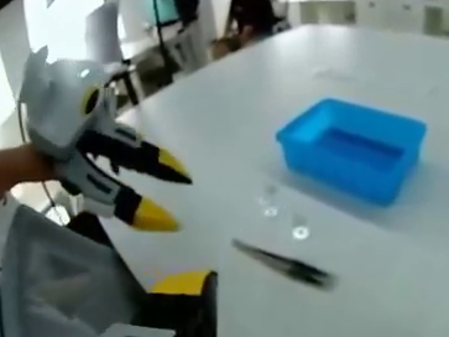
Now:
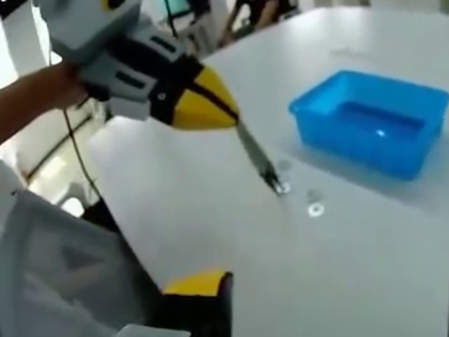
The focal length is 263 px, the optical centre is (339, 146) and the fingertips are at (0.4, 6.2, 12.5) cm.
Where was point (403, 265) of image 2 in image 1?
[383, 283]
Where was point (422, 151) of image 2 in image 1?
[400, 178]
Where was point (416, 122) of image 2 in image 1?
[395, 150]
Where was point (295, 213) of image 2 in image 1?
[280, 236]
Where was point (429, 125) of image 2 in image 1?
[407, 154]
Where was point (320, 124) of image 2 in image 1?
[305, 151]
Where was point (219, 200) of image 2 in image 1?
[209, 220]
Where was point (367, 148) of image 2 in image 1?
[349, 174]
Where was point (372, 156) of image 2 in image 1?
[353, 183]
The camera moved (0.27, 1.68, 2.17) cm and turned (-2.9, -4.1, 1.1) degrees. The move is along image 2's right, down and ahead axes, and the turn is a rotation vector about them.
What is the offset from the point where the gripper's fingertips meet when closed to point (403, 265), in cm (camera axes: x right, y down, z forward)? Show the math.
In image 1: (383, 283)
Lens distortion: too large to triangulate
Depth ≈ 20.4 cm
Right of the camera ≈ 5.5 cm
Down from the camera ≈ 10.2 cm
From the fingertips = (right, down, depth) - fingertips = (5.5, 10.2, 20.4) - (0.4, 6.2, 12.5) = (5.1, 4.0, 7.9) cm
Would the fingertips close on that exact spot? no
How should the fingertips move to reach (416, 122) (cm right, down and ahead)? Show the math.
In image 1: (395, 150)
Lens distortion: too large to triangulate
Depth ≈ 35.0 cm
Right of the camera ≈ 10.6 cm
Down from the camera ≈ -3.3 cm
From the fingertips = (right, down, depth) - fingertips = (10.6, -3.3, 35.0) - (0.4, 6.2, 12.5) = (10.2, -9.5, 22.5) cm
Would the fingertips close on that exact spot? no
